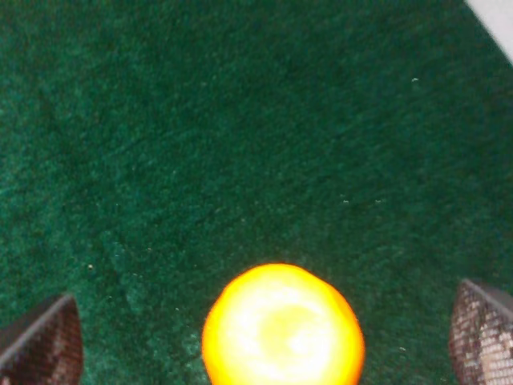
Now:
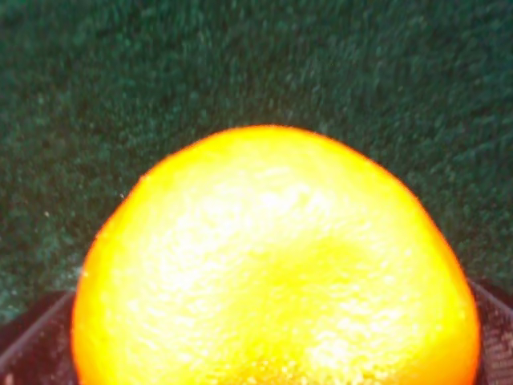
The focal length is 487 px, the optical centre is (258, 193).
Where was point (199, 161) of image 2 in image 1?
[247, 281]
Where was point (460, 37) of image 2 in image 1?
[368, 208]
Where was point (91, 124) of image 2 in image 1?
[195, 265]
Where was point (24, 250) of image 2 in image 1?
[167, 327]
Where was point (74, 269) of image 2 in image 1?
[190, 335]
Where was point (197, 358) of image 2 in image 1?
[251, 351]
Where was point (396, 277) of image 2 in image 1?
[321, 319]
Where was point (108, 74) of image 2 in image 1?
[201, 241]
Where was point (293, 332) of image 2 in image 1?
[285, 341]
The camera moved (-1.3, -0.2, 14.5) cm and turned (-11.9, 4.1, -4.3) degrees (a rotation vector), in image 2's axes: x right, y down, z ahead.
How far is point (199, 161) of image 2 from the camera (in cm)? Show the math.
Match in image 1: (247, 281)
Lens distortion: small
With the camera's turn undone = (247, 281) rotated by (11.9, -4.1, 4.3) degrees = (210, 177)
Parallax in y = 177 - 161 = 16 px
Pixels from centre = 177 - 193 = -16 px
Depth = (focal length × move down - pixels from centre × move ahead) / parallax = (487 × (-0.2) - (-16) × 14.5) / 16 = (-97.4 - (-232)) / 16 = 134.6 / 16 = 8.4 cm
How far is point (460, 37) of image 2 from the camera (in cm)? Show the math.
Match in image 1: (368, 208)
Lens distortion: small
With the camera's turn undone = (368, 208) rotated by (11.9, -4.1, 4.3) degrees = (335, 113)
Parallax in x = 335 - 460 = -125 px
Pixels from centre = 335 - 258 = 77 px
Depth = (focal length × move right - pixels from centre × move ahead) / parallax = (487 × (-1.3) - 77 × 14.5) / (-125) = (-633.1 - 1116.5) / (-125) = -1749.6 / (-125) = 14.0 cm
